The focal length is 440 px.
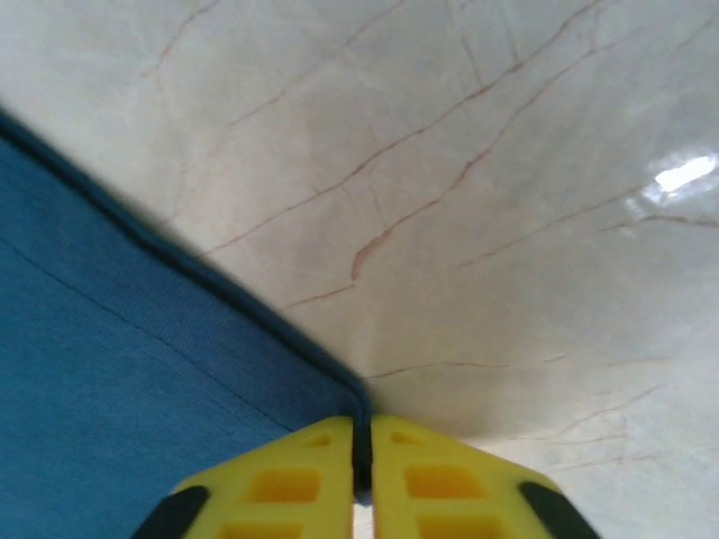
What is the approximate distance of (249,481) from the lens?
66mm

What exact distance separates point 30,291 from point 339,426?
0.216 ft

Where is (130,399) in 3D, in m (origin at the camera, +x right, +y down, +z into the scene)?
(-0.051, 0.029, 0.100)

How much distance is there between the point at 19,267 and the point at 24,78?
37 millimetres

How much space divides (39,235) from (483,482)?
8.5cm

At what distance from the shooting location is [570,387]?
7.7 centimetres

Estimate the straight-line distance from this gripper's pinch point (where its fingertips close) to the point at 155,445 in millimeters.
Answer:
53

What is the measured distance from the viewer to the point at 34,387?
0.341 feet

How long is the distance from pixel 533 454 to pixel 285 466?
0.051m

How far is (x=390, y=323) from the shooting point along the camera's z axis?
0.250 ft

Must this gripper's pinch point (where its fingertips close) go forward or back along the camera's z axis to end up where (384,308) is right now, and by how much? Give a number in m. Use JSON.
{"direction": "back", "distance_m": 0.018}

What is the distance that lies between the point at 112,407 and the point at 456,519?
83 millimetres

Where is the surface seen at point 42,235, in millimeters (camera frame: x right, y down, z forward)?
(-56, -6, 78)

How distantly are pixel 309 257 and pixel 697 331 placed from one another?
2.39 inches

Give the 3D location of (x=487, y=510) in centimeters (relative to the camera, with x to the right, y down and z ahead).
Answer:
(1.7, 3.1, 5.7)

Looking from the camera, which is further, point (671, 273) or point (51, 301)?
point (51, 301)

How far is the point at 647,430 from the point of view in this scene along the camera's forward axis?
0.080 metres

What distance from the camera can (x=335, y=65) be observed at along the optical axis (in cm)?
5.4

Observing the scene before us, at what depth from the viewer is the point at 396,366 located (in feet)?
0.268

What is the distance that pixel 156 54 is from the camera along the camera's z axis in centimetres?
5.7

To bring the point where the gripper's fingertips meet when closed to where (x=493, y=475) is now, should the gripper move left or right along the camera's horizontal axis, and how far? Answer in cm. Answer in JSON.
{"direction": "right", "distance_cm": 1.9}

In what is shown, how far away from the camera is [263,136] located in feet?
0.201

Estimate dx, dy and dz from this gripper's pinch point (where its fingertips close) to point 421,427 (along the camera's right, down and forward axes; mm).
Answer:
(11, -6, -11)
